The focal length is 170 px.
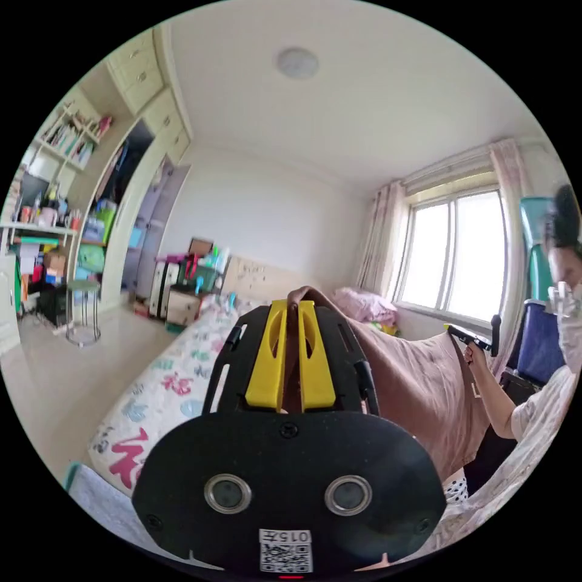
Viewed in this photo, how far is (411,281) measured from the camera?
2.316 metres

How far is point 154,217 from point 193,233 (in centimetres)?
85.1

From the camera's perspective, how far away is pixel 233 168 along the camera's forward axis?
241.5 centimetres

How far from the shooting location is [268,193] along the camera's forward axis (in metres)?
2.660

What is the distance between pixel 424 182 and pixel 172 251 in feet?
14.082

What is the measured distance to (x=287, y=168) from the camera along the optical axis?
8.807ft

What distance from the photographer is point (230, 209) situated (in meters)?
2.517

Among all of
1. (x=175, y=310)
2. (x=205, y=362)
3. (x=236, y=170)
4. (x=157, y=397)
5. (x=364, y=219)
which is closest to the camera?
(x=157, y=397)

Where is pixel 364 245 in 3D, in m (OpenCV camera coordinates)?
(1.412, -1.014, 3.068)

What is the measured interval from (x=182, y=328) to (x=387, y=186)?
13.711ft

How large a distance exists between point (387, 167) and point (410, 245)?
1442mm

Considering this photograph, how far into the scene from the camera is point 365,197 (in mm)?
3176

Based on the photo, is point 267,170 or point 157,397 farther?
point 267,170

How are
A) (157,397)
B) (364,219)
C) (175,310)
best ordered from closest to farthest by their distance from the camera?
(157,397)
(175,310)
(364,219)

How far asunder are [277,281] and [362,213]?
238.3 cm

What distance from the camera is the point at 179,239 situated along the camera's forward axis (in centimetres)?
233.9

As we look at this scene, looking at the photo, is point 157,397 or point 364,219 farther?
point 364,219

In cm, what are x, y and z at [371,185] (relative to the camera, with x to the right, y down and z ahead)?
(161.7, -227.3, 280.1)

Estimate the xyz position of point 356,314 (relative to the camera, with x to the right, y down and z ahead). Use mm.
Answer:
(776, 207, 1961)

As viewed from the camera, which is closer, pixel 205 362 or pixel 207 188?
pixel 205 362

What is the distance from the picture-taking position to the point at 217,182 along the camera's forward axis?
2.373 meters

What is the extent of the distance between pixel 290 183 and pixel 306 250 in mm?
1322

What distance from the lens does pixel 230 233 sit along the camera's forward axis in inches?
101.55
